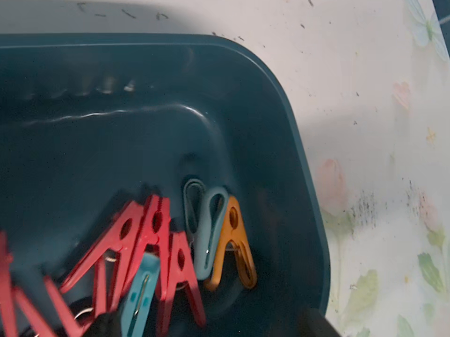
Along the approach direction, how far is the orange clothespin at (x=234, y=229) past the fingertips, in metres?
approx. 0.098 m
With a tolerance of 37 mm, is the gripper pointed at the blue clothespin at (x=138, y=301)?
no
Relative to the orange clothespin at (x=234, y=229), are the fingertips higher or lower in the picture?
lower
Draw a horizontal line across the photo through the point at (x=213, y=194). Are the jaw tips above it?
no
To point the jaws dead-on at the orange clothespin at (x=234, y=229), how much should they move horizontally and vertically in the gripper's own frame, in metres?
right by 0.017 m, then down by 0.058 m
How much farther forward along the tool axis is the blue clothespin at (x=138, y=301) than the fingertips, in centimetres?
approx. 5.2 cm
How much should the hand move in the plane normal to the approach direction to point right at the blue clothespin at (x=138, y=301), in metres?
left by 0.038 m, then down by 0.063 m
